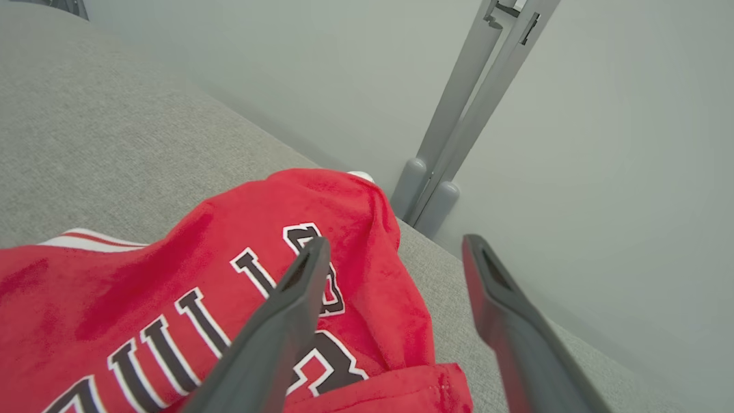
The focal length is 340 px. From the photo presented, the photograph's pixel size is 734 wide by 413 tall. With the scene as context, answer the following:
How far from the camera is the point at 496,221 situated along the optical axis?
0.533 meters

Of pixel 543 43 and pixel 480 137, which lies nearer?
pixel 543 43

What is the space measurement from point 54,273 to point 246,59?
0.544 m

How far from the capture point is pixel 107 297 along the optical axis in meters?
0.178

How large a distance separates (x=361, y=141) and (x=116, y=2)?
61.2cm

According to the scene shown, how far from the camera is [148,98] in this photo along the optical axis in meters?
0.339

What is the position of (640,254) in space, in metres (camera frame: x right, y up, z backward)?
(0.380, -0.067, -0.442)

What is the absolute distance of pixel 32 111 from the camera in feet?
0.977

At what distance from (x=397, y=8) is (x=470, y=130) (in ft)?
0.621

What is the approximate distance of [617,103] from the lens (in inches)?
14.58

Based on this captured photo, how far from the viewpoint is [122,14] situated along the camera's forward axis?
0.729 m

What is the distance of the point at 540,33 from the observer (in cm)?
37.6

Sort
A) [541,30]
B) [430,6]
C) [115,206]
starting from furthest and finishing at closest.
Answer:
[430,6]
[541,30]
[115,206]

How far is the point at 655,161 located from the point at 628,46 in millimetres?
138

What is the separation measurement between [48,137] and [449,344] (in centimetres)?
36.4

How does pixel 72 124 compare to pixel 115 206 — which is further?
pixel 72 124

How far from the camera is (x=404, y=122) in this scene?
53.2 centimetres

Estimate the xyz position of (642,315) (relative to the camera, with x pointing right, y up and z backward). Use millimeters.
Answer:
(425, -168, -486)

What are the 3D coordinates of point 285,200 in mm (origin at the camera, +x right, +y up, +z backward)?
(-53, 4, -223)

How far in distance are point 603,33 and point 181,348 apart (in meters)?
0.462

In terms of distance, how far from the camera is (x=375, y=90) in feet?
1.735

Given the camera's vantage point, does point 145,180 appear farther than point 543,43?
No

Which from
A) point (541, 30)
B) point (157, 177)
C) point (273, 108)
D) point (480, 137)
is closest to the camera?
point (157, 177)
